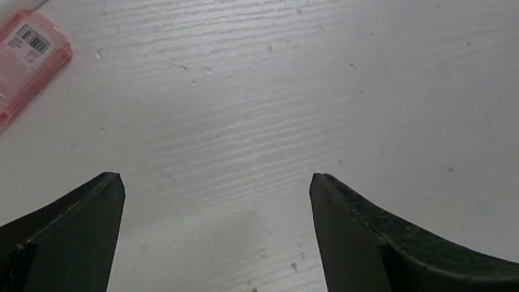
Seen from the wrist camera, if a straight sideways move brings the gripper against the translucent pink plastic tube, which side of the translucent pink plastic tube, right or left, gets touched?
right

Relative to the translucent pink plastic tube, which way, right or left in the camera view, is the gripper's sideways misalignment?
right

